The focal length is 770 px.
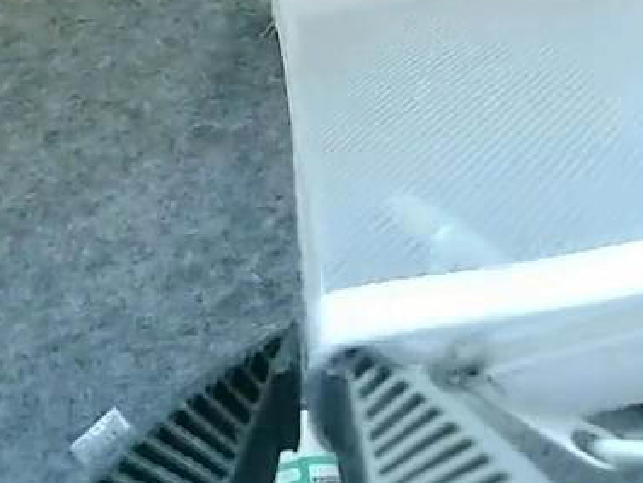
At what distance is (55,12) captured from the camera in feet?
1.055

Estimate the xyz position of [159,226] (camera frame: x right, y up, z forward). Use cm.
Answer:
(-5.3, 0.5, 25.3)

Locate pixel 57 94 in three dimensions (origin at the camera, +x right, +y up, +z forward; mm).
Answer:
(-101, 56, 294)

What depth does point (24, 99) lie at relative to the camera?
294 millimetres

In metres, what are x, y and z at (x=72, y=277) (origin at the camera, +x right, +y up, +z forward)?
(-0.079, -0.011, 0.246)

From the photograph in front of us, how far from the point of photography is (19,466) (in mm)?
213

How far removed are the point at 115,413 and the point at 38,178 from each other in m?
0.098

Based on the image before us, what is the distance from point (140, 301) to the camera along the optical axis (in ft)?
0.779

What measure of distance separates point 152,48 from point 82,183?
6.8 cm

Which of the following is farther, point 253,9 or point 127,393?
point 253,9

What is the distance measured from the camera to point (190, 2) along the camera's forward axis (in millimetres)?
315

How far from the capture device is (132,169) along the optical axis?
26.8 centimetres

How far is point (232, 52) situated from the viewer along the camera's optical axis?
0.296 m

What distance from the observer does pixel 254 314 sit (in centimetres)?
23.0

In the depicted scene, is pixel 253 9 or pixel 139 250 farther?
pixel 253 9

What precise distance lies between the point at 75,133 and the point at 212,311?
0.096m

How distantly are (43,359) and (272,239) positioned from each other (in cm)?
7.7

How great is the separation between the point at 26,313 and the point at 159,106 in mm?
90

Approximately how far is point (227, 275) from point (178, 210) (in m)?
0.032

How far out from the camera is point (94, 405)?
22.0cm
